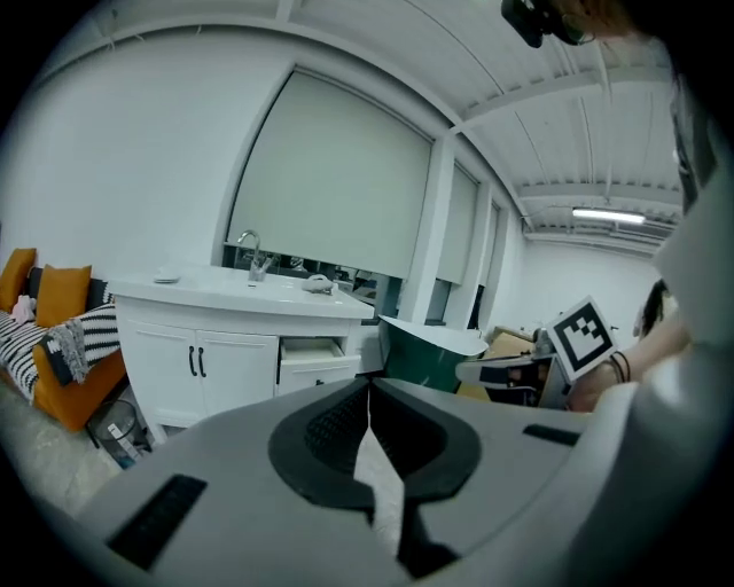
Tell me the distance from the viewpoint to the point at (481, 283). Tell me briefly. 2.62 metres, roughly.
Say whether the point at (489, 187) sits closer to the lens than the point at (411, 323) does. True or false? False
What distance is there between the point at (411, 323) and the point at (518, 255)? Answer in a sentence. The distance is about 3.31 metres.
